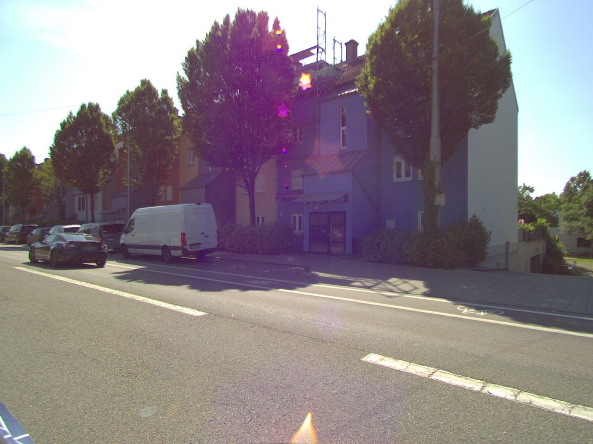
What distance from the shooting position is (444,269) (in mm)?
12959

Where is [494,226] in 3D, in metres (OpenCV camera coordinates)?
(10.22, 0.26, 19.40)

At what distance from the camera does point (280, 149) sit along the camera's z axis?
19.7 meters

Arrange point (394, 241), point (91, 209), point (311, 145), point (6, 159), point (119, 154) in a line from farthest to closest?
1. point (6, 159)
2. point (119, 154)
3. point (91, 209)
4. point (311, 145)
5. point (394, 241)

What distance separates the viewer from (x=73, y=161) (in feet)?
105

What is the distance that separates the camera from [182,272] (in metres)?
13.4

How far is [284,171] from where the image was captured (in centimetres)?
2313

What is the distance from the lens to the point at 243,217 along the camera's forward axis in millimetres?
25545

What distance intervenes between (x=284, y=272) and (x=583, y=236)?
204ft

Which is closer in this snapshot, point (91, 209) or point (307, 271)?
point (307, 271)

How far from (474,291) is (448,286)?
2.73 feet

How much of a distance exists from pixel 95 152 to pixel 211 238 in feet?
71.8

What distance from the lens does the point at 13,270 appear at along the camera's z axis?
12.1 m

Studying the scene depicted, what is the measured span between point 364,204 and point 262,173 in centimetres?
895

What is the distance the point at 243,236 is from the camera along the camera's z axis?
63.3ft

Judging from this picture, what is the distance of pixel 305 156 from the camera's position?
872 inches

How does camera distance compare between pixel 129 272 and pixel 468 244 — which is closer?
pixel 129 272

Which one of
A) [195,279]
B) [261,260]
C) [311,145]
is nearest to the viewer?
[195,279]

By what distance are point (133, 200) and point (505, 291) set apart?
97.9 feet

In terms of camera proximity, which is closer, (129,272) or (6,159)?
(129,272)

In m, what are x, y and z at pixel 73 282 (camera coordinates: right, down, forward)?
(-5.79, 1.52, 9.44)

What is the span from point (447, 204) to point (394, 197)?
5.02m

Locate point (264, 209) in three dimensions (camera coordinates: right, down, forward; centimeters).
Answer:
(-211, -81, 2426)
